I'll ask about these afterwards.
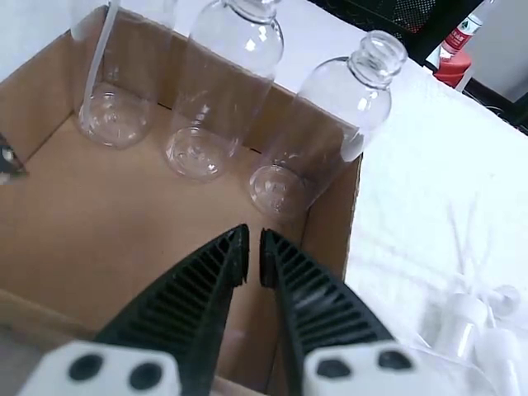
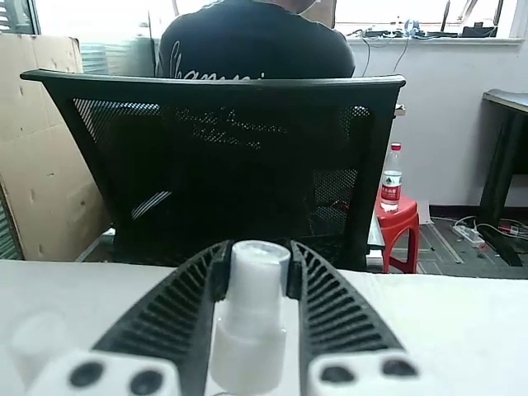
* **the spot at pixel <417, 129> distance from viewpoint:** 1678 millimetres.
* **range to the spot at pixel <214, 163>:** 511 millimetres.
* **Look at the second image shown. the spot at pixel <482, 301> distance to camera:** 348 millimetres.
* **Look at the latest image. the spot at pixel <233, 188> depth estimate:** 536 millimetres.
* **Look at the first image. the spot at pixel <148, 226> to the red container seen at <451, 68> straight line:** 1946 millimetres.
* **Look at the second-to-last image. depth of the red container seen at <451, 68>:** 1792 millimetres.
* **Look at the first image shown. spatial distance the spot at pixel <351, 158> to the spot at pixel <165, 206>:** 109 millimetres.
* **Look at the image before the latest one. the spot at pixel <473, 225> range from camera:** 316 millimetres.
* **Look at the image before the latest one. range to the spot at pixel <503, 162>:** 393 millimetres.
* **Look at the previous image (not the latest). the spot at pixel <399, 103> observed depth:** 383 millimetres.
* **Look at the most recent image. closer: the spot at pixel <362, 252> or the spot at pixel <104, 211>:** The spot at pixel <362, 252>.
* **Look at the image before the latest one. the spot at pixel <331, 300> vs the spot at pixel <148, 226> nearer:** The spot at pixel <331, 300>.
